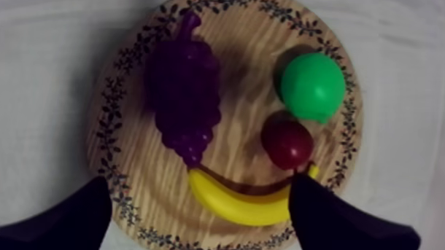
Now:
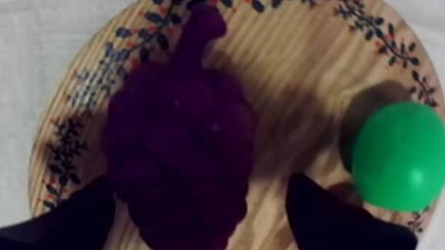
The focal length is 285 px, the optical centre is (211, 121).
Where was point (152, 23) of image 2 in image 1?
[161, 22]
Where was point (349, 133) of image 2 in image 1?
[278, 78]
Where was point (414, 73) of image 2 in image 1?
[319, 38]
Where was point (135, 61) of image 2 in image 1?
[153, 43]
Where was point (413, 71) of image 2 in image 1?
[318, 37]
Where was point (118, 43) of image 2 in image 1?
[144, 33]
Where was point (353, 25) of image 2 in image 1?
[271, 14]
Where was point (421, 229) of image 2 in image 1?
[354, 150]
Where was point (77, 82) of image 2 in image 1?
[121, 56]
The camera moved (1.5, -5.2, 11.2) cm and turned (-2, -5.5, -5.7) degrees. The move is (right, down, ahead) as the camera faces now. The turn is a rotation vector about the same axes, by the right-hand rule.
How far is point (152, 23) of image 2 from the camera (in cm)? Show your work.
Same point in image 1: (161, 22)
Lens distortion: too large to triangulate
Depth: about 12.4 cm
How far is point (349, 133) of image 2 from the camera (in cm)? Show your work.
Same point in image 1: (278, 78)
Lens distortion: too large to triangulate
Depth: about 15.8 cm
